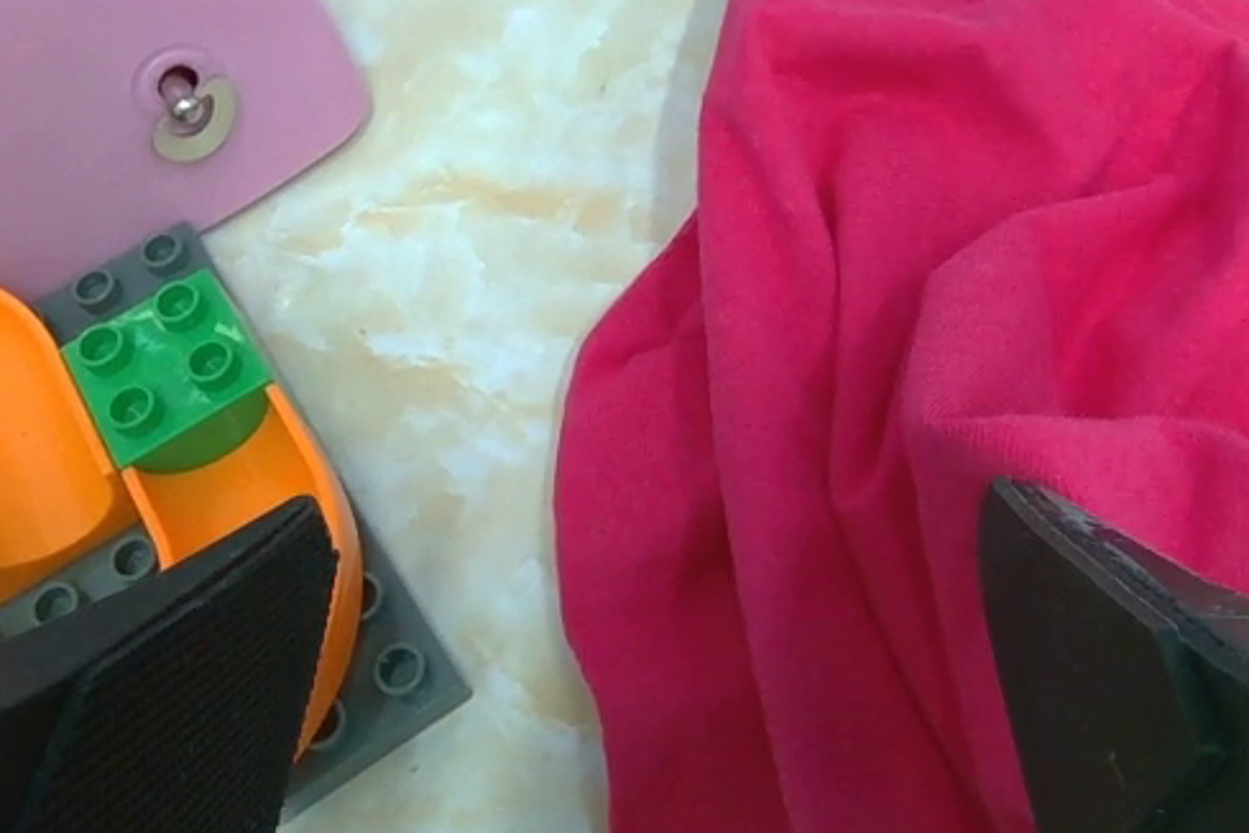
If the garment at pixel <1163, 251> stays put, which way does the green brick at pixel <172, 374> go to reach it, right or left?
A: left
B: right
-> B
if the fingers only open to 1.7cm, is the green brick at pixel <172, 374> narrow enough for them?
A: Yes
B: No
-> B
